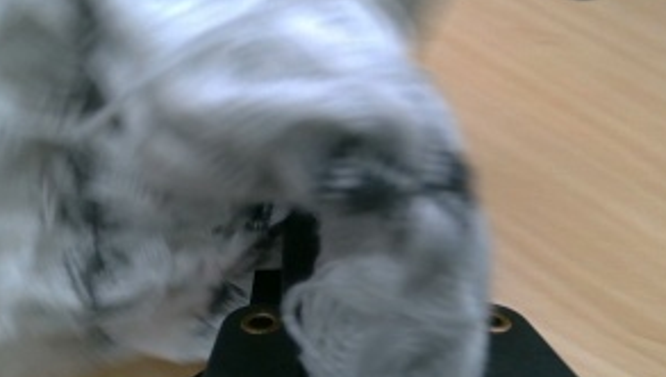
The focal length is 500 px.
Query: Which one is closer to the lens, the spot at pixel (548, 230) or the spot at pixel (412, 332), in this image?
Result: the spot at pixel (412, 332)
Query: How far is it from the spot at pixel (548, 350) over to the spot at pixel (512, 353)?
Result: 0.5cm
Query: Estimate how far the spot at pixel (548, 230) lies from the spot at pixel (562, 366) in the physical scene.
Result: 17.1cm
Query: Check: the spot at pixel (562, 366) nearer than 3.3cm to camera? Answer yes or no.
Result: no
